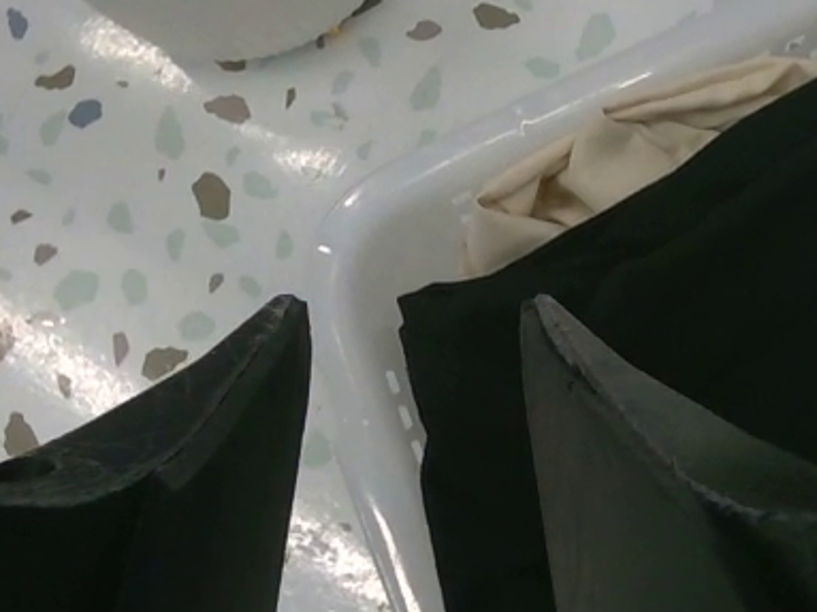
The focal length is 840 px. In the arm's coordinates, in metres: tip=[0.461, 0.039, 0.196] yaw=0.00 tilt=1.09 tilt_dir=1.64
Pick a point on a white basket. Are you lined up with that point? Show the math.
White basket: at (391, 237)
Going straight down, the gripper lands at: (455, 340)
Error right in the image ≈ -0.018 m
Error up in the image ≈ 0.029 m
Image right, in the arm's axes = (cos(yaw), sin(yaw)) = (cos(0.00), sin(0.00)) = (1.000, 0.000)
Image up, in the arm's axes = (-sin(yaw), cos(yaw)) = (0.000, 1.000)
Move = error right · image right + error up · image up = -0.018 · (1.000, 0.000) + 0.029 · (0.000, 1.000) = (-0.018, 0.029) m
Target = tip + move = (0.461, 0.039) + (-0.018, 0.029) = (0.443, 0.068) m
Length of the move = √((-0.018)² + 0.029²) = 0.034 m
Lined up (within 0.02 m)? 0.034 ≥ 0.02, so no
